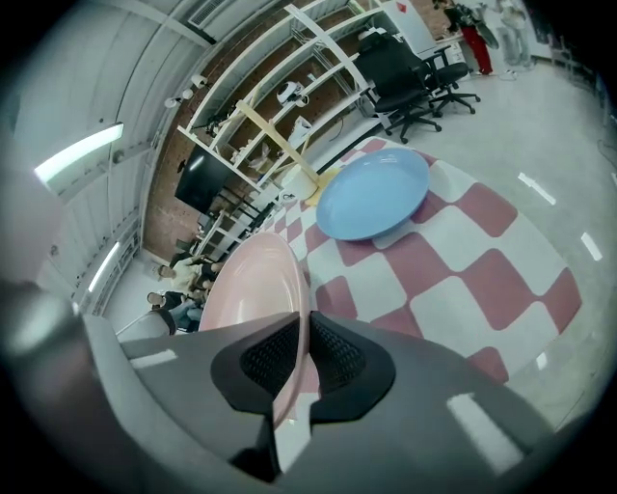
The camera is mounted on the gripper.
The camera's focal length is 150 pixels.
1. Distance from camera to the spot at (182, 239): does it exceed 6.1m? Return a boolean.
False
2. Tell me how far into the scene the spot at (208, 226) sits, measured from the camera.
2.63m
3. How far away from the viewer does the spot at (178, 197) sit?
2.04m
